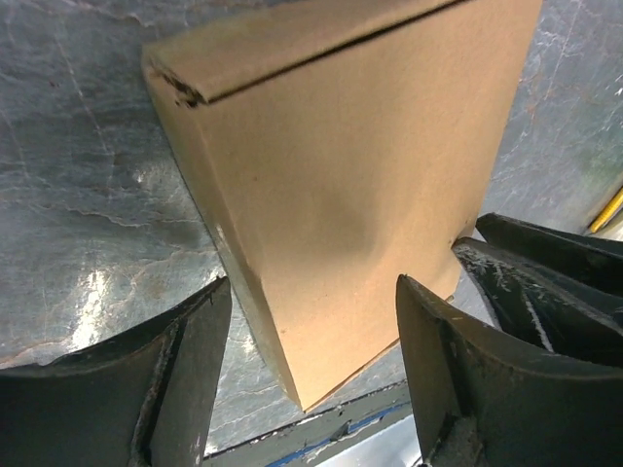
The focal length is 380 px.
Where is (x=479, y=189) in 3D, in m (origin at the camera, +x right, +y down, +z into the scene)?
(0.082, -0.023, 0.192)

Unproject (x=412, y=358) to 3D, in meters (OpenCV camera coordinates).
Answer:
(0.030, 0.040, 0.122)

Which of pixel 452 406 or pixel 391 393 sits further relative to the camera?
pixel 391 393

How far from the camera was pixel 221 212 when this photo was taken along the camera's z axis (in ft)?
0.35

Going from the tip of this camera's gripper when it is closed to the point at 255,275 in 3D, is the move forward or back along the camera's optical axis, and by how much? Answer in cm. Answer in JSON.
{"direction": "back", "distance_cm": 2.7}

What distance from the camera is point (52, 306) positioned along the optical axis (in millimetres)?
127

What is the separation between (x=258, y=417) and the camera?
10.89 inches

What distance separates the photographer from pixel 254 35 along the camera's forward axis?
0.10 meters

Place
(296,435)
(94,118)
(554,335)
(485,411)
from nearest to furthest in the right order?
(485,411) → (94,118) → (554,335) → (296,435)

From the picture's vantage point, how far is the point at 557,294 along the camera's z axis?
6.84 inches

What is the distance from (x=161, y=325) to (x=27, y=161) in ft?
0.18

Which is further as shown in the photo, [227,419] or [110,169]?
[227,419]

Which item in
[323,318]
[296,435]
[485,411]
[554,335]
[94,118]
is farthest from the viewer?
[296,435]

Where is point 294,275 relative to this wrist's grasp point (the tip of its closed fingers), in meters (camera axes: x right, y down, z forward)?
(-0.006, -0.005, -0.015)

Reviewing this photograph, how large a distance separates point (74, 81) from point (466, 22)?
0.365 ft

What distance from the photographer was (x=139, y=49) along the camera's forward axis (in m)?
0.10

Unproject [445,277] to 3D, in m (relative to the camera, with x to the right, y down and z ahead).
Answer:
(0.077, 0.026, 0.231)

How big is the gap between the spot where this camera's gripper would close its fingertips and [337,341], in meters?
0.05

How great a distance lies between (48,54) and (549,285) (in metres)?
0.20

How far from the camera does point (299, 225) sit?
120mm

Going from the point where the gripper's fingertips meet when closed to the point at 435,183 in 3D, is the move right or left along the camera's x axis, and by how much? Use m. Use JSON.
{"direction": "right", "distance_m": 0.052}

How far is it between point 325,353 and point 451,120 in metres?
0.12

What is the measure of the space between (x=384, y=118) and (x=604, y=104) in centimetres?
28.7

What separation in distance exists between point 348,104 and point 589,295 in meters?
0.14

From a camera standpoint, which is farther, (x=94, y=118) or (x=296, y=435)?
(x=296, y=435)

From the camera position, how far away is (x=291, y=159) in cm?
10.2

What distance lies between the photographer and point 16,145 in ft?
0.31
